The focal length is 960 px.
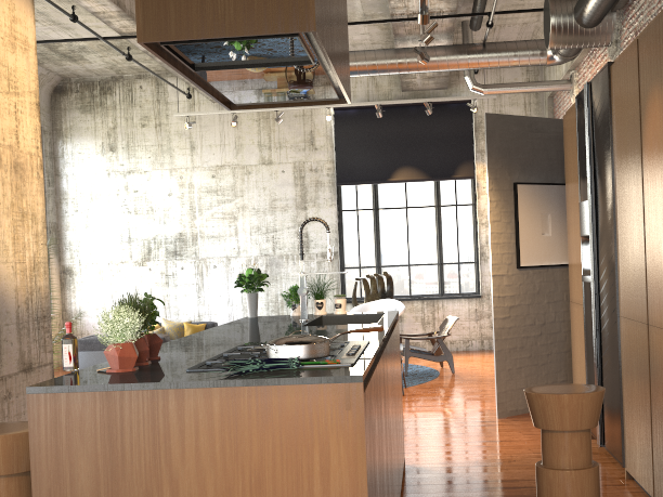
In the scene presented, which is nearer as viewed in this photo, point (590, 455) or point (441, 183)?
point (590, 455)

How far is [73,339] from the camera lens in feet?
13.3

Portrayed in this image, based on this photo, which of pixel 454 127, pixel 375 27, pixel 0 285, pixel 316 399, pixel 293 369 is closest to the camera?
pixel 316 399

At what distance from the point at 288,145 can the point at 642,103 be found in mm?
11792

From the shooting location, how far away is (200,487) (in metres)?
3.48

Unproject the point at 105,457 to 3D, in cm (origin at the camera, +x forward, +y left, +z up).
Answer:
(352, 83, -77)

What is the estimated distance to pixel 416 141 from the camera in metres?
17.2

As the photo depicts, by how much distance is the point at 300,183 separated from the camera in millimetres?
17374

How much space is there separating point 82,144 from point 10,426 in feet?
45.5

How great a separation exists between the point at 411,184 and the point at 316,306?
9881mm

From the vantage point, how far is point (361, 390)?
11.2 feet

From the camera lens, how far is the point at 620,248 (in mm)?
6812

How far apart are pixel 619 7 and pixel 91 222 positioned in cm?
1061

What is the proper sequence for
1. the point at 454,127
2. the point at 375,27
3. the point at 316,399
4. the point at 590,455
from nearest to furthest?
the point at 316,399, the point at 590,455, the point at 375,27, the point at 454,127

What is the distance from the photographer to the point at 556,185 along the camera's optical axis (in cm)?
1033

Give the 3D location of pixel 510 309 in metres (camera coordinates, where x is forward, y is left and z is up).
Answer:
(9.90, -1.86, -0.63)

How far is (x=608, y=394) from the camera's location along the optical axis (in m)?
7.39

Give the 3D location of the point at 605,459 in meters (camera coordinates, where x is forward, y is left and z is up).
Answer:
(7.57, -2.19, -1.69)

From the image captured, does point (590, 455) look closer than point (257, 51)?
No

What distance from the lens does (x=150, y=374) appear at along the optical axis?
3.80 metres

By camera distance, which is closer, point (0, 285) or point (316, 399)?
point (316, 399)

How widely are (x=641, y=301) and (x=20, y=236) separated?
4.53 m

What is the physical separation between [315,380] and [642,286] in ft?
11.1
